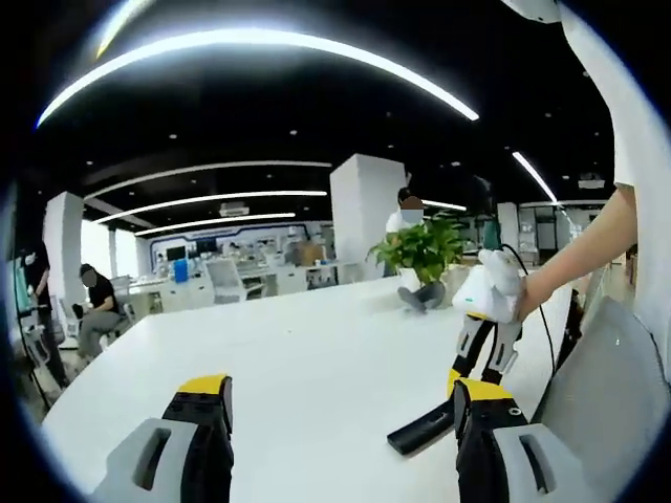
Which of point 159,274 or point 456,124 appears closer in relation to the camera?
point 456,124

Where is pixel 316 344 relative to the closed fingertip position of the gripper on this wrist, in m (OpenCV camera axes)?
(-0.076, 0.132, 0.401)

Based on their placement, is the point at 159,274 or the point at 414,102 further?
the point at 159,274

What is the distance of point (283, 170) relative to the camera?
368.4 cm

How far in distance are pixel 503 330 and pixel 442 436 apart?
0.491ft

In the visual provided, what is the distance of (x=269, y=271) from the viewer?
286.0cm

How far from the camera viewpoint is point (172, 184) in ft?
9.574

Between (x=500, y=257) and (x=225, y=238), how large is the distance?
5.654 meters

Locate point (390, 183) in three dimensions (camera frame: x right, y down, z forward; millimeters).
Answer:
(673, -1364, 3273)

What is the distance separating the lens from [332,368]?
0.404 m

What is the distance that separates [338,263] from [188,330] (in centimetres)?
249.6

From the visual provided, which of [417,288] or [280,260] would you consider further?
[280,260]

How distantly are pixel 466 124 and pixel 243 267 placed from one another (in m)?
3.851

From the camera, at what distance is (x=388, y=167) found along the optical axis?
3.257m

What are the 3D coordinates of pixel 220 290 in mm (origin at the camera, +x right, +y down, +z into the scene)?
(-1289, 207, 1984)

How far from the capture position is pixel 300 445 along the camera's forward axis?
0.676ft

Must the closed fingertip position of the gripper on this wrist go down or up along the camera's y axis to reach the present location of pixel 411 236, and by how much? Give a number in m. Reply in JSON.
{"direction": "up", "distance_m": 0.176}

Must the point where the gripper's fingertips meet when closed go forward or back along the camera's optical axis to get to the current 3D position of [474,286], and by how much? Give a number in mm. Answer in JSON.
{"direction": "forward", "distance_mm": 88}

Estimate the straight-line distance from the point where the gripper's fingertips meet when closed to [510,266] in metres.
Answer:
0.186

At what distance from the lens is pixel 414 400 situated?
0.917 ft

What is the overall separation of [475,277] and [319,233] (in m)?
5.378

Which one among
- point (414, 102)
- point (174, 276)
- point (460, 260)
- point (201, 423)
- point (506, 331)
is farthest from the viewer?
point (174, 276)

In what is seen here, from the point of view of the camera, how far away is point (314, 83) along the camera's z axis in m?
1.608

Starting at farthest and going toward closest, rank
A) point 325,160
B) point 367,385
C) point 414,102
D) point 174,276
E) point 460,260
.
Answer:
point 325,160 → point 174,276 → point 414,102 → point 460,260 → point 367,385

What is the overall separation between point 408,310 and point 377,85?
7.440 ft

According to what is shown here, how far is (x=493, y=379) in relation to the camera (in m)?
0.208

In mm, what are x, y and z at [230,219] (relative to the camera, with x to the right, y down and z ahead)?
(-2930, -1267, 4875)
